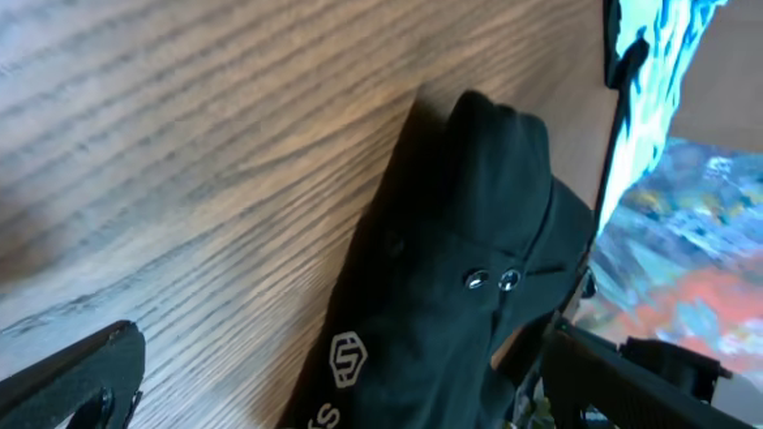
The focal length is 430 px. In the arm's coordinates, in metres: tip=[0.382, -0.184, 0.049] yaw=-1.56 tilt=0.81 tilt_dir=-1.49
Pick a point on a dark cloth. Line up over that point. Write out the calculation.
Dark cloth: pixel (483, 219)
Going straight down, the gripper lands at: (202, 247)
Offset right in the picture ≈ 0.101 m
Offset up in the picture ≈ -0.010 m (as if seen from straight overhead; perspective puts the point's pixel above the landing spot)
Picture right, in the arm's axes = (cos(yaw), sin(yaw)) = (cos(-1.56), sin(-1.56)) = (0.011, -1.000)
Picture up, in the arm's axes = (-sin(yaw), cos(yaw)) = (1.000, 0.011)
Move = offset right · picture right + offset up · picture up = 0.101 · (0.011, -1.000) + (-0.010) · (1.000, 0.011) = (-0.009, -0.101) m
Target = tip + move = (0.382, -0.184) + (-0.009, -0.101) = (0.373, -0.285) m
Distance to move = √((-0.009)² + (-0.101)²) = 0.101 m
Lined up to begin with (within 0.02 m)? 0.101 ≥ 0.02, so no
